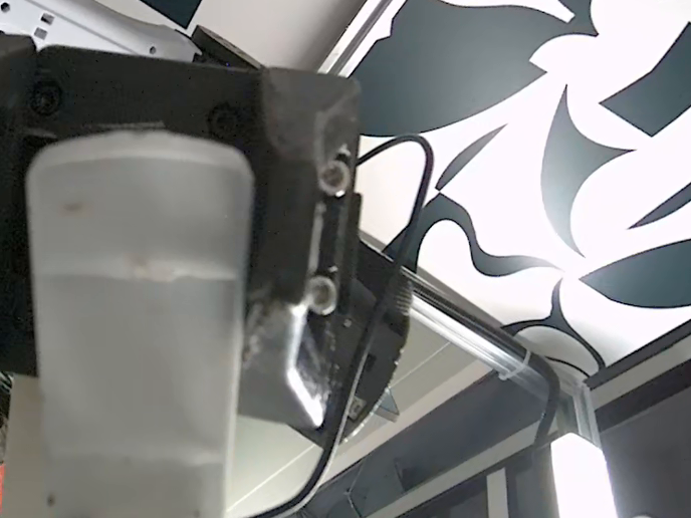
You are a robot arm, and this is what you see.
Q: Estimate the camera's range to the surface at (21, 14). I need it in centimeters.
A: About 38.1cm
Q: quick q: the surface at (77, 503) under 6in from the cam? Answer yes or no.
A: Yes
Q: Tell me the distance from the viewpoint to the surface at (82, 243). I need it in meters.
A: About 0.074m
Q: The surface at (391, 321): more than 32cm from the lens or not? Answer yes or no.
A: No
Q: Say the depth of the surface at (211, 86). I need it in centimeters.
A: About 14.2cm
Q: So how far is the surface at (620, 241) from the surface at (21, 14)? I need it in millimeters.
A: About 671mm
